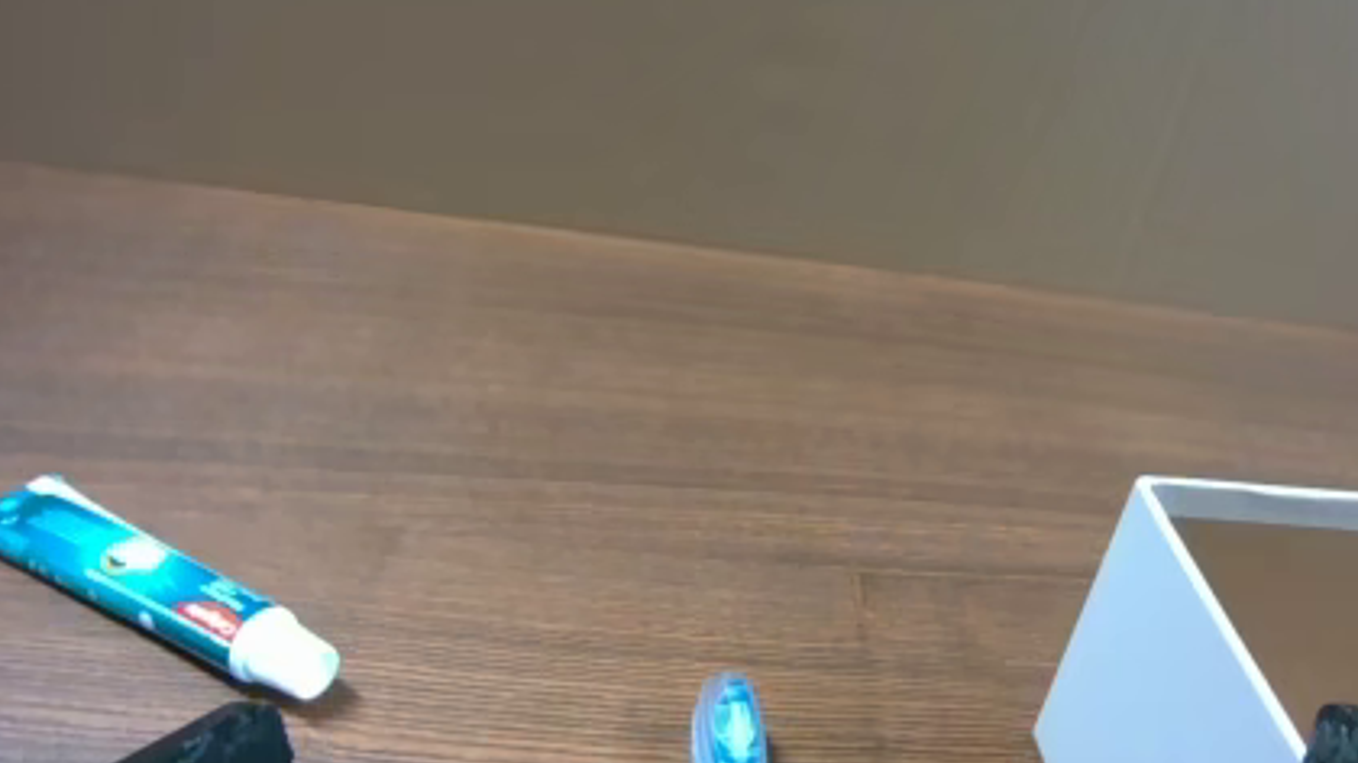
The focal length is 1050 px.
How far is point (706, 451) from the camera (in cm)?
44.0
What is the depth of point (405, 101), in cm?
56.4
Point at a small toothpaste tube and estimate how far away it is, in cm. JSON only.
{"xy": [40, 528], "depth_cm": 32.3}
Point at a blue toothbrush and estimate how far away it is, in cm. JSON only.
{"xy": [729, 738], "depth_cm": 28.6}
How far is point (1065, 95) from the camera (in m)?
0.580
